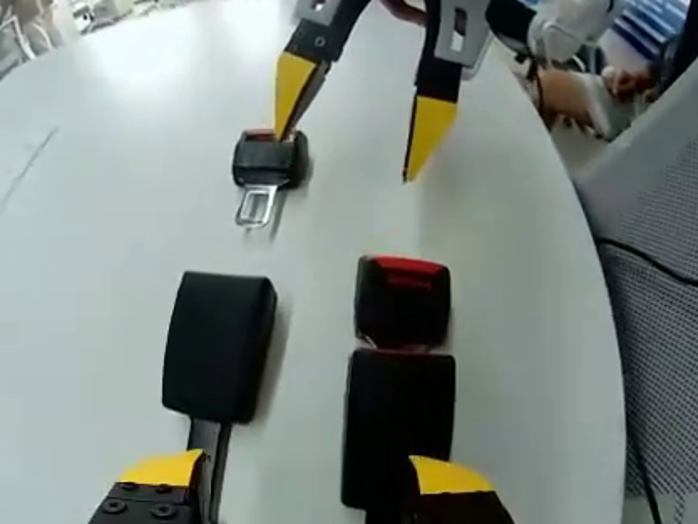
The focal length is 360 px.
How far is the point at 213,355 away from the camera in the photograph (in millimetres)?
156

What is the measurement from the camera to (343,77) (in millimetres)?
343

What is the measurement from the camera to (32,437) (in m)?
0.14

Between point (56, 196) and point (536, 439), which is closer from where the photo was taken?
point (536, 439)

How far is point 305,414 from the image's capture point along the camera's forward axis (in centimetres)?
17.1

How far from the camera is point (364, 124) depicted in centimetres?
29.7

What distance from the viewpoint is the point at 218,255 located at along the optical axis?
0.22 meters

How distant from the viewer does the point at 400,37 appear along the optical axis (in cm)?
41.7

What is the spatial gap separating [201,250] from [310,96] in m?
0.12

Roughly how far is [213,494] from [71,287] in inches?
7.02

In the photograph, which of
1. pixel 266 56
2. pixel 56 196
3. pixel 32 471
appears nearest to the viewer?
pixel 32 471

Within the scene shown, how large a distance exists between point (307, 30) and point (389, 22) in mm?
390

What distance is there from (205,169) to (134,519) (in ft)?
0.84

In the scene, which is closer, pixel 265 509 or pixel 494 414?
pixel 265 509

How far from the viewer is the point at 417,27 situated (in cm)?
44.9

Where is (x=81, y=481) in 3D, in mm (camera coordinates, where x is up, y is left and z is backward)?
(-126, 150, -131)

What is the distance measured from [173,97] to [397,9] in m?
0.26

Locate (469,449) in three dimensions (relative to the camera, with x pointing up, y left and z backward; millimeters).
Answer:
(-99, -69, -165)

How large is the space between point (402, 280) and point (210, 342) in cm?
10.2

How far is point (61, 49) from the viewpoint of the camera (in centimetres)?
50.3

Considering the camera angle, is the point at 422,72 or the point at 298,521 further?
the point at 422,72

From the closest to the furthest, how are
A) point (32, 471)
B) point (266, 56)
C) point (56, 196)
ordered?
point (32, 471)
point (56, 196)
point (266, 56)

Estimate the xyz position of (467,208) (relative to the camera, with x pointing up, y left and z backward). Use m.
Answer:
(0.040, -0.089, -0.253)
